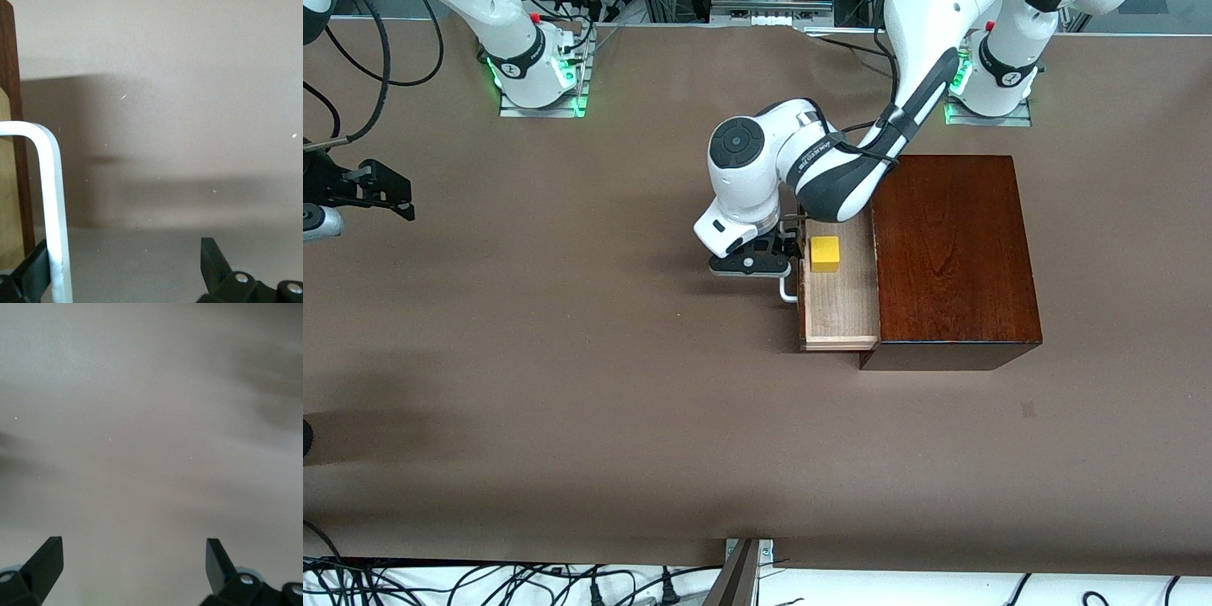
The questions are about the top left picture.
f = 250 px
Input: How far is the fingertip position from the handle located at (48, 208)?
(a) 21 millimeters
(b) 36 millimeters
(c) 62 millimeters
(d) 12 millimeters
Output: c
